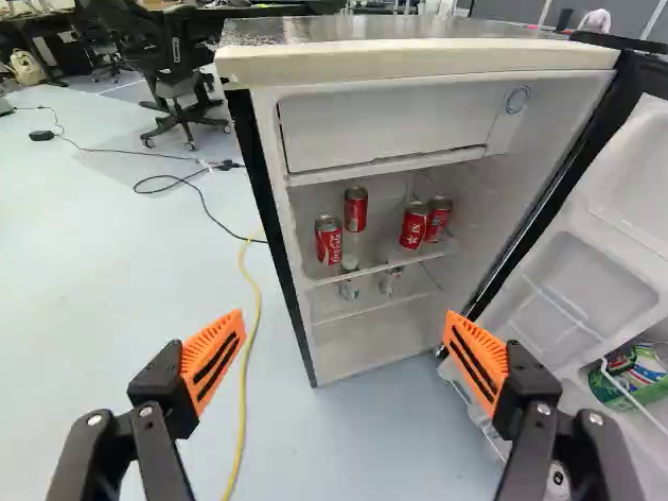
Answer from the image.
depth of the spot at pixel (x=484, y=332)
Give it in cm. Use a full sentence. From where the picture was taken, the spot at pixel (x=484, y=332) is about 14.4 centimetres away.
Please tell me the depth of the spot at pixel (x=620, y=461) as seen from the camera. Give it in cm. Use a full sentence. The distance between the lens and the spot at pixel (x=620, y=461) is 7.5 centimetres.
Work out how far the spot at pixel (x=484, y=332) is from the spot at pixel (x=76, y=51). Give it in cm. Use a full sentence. As the crow flies, the spot at pixel (x=484, y=332) to the spot at pixel (x=76, y=51) is 615.8 centimetres.
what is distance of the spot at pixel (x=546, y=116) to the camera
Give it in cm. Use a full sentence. In camera coordinates, the spot at pixel (x=546, y=116) has a depth of 36.5 centimetres.
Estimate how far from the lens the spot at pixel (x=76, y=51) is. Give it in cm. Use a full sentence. In this image, the depth of the spot at pixel (x=76, y=51) is roughly 382.9 centimetres.
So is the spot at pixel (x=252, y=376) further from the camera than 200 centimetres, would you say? no
